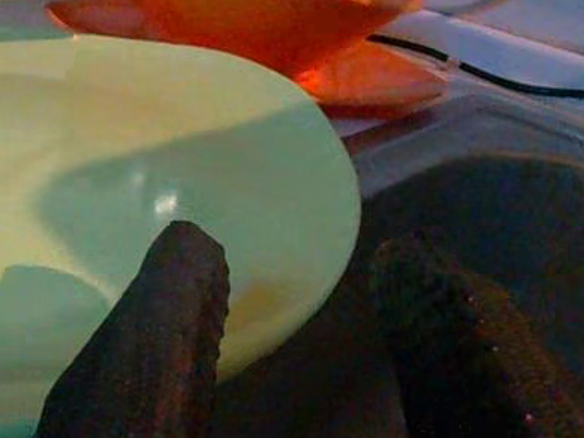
Please tell me the depth of the plate seen at [12, 173] as seen from the camera. Tell me briefly.
Answer:
Close to 0.169 m.
what's the real distance the plate seen at [12, 173] to pixel [557, 26]
Answer in a sentence.
Answer:
That's roughly 0.398 m.
How much more remote from the camera is pixel [279, 39] than pixel [104, 145]? Tell me briefly.
Answer:
Around 0.089 m, I think.
By how much does the camera's distance to pixel [231, 112] exceed its distance to pixel [462, 368]? Answer in a sentence.
Answer:
Pixel [231, 112] is 0.152 m farther back.
Tell me if pixel [449, 371] is nearer to the camera than 0.2 m. Write 1 for yes and 0 for no.
Answer:
1
Pixel [104, 145] to pixel [231, 112], how far? Tell me briefly.
Answer:
Roughly 0.051 m in a straight line.
